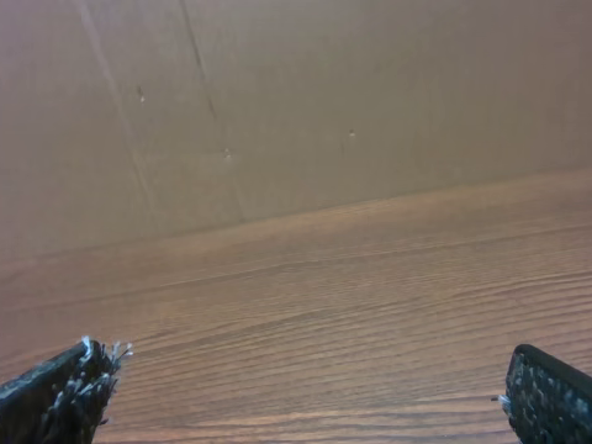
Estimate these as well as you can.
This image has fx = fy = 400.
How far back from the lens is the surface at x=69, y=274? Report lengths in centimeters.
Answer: 62.8 centimeters
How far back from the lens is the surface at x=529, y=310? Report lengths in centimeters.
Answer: 34.3 centimeters
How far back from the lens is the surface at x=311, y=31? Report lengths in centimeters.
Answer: 53.3 centimeters
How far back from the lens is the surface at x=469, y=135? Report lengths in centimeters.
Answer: 57.2 centimeters
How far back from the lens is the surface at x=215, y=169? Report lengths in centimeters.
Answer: 62.9 centimeters
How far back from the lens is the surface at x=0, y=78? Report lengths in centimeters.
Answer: 60.0 centimeters
